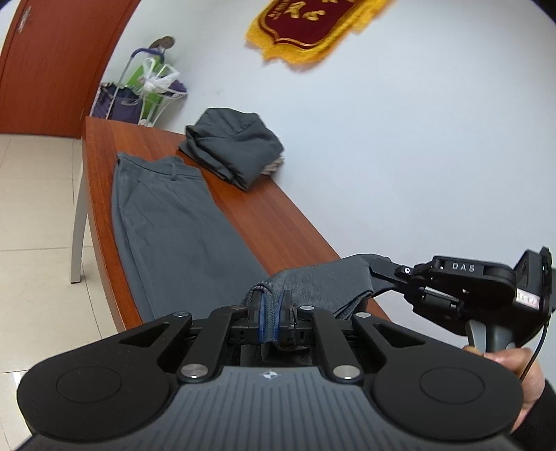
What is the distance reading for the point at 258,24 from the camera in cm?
97.5

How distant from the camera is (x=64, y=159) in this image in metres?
1.387

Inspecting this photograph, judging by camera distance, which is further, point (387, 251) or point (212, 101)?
point (212, 101)

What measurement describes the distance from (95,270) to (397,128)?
1.437 metres

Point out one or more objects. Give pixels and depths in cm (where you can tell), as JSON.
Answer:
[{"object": "trousers", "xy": [173, 228], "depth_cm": 46.6}, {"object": "worktop", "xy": [278, 222], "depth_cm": 77.9}, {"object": "wall banner", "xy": [312, 27], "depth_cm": 80.7}, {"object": "floor", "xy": [35, 207]}]

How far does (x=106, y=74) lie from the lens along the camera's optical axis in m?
1.388

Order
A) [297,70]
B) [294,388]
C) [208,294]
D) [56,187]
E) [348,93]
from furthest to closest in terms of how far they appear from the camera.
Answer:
[56,187]
[297,70]
[348,93]
[208,294]
[294,388]

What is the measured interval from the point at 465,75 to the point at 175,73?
4.679 ft

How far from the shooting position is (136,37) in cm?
129.8

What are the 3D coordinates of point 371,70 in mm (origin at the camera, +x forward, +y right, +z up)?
(717, 349, 573)

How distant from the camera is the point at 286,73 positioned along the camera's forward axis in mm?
939

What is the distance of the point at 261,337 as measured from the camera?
9.8cm

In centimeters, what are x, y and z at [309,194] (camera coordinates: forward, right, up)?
(91.1, 13.4, 14.4)

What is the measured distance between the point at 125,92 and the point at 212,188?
4.879ft

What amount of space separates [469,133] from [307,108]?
59.4cm

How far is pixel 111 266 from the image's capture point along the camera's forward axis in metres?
0.345

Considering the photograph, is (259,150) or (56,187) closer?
(259,150)

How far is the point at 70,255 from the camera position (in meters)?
0.852
